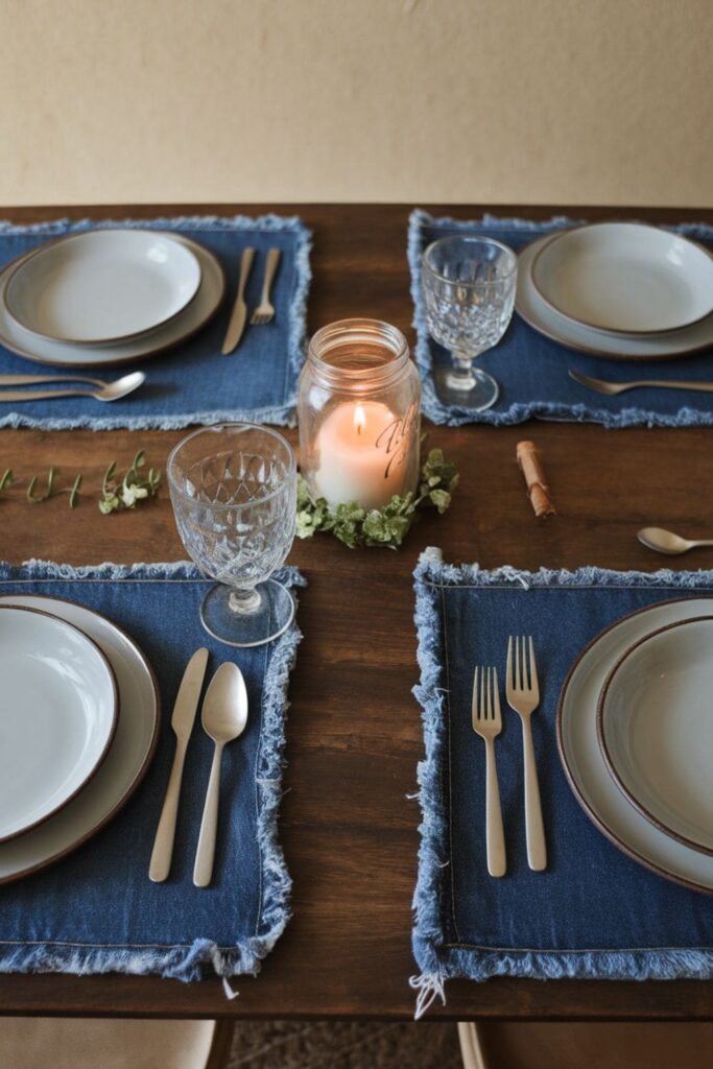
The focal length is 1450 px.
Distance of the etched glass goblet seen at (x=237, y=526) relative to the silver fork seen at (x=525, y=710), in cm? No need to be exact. 25 cm
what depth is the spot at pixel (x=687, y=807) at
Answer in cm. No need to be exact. 101 cm
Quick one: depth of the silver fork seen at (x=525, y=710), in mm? 1071 mm
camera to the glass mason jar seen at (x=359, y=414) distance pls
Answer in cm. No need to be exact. 118 cm
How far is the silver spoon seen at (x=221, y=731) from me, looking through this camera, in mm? 1058 mm
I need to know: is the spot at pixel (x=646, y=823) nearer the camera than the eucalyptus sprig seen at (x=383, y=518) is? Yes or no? yes
